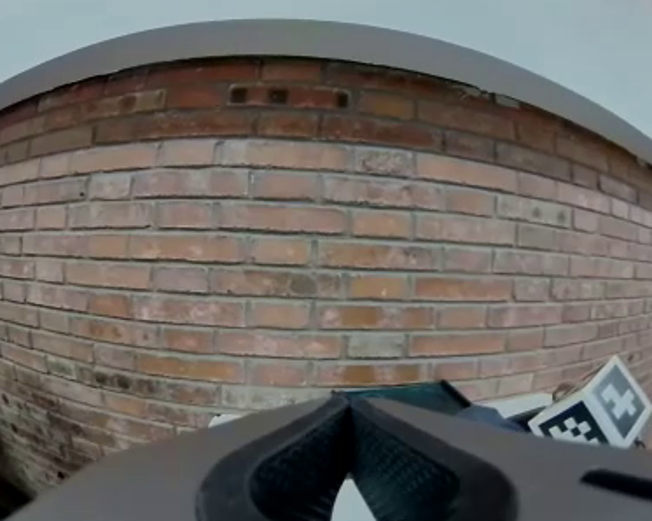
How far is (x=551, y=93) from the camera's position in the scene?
1.191 feet

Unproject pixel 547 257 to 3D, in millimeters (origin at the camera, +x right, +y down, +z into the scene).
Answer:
(514, -9, 495)

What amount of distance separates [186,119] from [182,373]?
0.501 m

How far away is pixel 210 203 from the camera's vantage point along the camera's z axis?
18.32 inches

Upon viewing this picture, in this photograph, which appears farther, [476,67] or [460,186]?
[460,186]

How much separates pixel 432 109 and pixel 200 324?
623 millimetres

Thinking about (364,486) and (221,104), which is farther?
(221,104)

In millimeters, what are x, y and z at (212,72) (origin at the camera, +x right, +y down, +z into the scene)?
(-231, -373, 447)

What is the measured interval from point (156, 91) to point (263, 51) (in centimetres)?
24.3

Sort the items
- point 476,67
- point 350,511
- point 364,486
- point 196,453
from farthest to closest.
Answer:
point 476,67 > point 350,511 > point 364,486 > point 196,453

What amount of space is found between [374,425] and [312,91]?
53.5 cm

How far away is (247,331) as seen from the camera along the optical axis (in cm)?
48.3

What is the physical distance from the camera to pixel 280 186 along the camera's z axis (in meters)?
0.467

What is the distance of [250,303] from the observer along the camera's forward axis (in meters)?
0.479

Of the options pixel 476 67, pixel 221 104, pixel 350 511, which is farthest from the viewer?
pixel 221 104

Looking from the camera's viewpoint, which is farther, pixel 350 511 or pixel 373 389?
pixel 373 389

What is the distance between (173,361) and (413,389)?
1.607ft

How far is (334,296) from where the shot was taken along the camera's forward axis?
1.585ft

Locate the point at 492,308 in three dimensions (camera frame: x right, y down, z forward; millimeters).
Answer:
(354, 103, 497)

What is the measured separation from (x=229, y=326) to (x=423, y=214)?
0.426 m

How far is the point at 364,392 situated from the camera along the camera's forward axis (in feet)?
1.588

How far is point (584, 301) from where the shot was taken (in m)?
0.508

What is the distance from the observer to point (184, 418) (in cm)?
49.1
